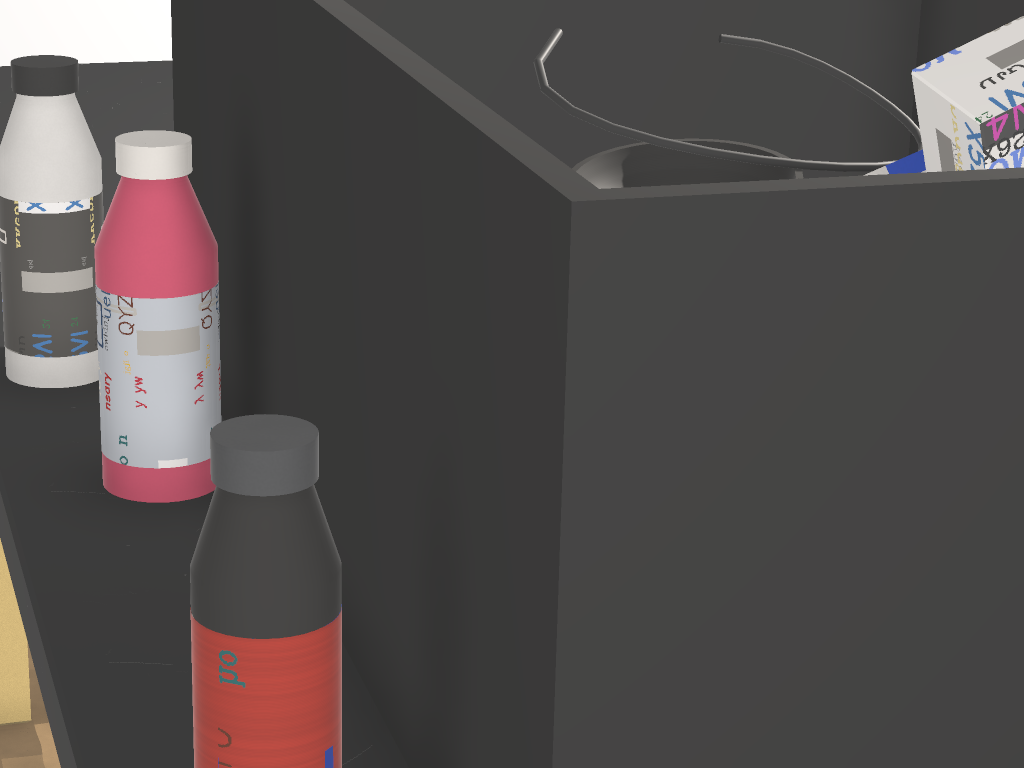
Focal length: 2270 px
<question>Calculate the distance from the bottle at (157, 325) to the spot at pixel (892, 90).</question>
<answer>About 18.5 in</answer>
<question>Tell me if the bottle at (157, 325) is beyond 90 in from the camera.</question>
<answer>No</answer>
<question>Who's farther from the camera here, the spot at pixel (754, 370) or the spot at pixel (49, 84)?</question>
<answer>The spot at pixel (49, 84)</answer>
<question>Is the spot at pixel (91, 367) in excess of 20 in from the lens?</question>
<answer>Yes</answer>
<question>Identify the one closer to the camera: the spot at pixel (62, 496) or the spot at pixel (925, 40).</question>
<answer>The spot at pixel (62, 496)</answer>
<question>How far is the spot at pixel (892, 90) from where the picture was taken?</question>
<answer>About 47.0 in</answer>
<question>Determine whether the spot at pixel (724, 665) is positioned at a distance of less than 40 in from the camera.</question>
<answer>Yes</answer>
